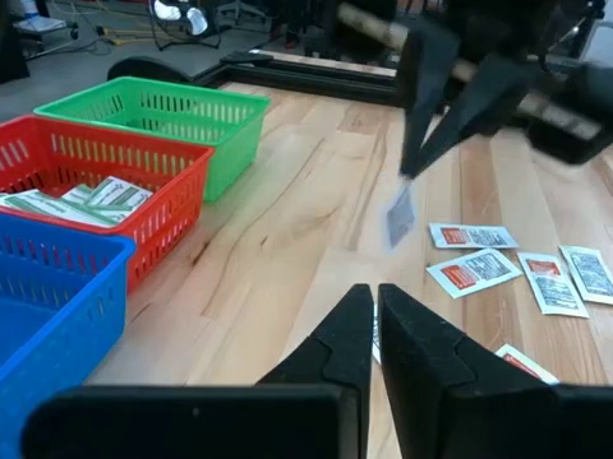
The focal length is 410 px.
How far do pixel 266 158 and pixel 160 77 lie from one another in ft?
0.626

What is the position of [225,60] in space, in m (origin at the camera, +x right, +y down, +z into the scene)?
(-0.114, -0.241, 0.599)

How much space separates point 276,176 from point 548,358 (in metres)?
0.257

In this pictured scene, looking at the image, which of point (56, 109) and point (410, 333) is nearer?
point (410, 333)

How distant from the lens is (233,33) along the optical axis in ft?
14.340

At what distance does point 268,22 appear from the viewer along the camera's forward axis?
15.205 ft

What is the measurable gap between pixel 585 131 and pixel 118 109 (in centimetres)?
38.4

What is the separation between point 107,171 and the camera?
0.323 m

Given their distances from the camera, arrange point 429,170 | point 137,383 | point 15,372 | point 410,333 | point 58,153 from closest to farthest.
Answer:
point 410,333
point 15,372
point 137,383
point 58,153
point 429,170

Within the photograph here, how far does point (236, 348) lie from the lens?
8.81 inches

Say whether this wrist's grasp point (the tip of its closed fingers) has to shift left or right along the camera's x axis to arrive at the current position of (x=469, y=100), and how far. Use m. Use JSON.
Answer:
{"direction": "right", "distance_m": 0.066}

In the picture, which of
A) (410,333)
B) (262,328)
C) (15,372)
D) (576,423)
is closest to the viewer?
(576,423)

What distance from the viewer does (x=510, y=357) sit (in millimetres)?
220

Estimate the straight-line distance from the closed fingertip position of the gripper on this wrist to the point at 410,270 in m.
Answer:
0.178

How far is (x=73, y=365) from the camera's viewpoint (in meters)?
0.187

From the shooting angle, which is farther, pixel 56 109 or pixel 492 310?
pixel 56 109

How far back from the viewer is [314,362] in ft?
0.211

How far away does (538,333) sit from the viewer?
236mm

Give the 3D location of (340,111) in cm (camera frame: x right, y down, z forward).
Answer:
(4.3, -14.9, 52.2)

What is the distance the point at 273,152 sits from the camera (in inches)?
16.42

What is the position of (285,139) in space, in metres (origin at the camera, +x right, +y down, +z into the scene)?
(-0.022, -0.096, 0.444)

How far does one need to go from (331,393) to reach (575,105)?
245mm

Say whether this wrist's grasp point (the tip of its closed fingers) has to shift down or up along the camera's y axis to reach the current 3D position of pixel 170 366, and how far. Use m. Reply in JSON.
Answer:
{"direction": "down", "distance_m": 0.049}

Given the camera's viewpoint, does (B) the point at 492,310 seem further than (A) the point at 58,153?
No

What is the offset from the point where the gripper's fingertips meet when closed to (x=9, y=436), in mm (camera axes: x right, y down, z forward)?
(-128, 56, 51)

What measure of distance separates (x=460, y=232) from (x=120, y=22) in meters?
5.153

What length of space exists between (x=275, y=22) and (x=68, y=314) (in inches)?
188.88
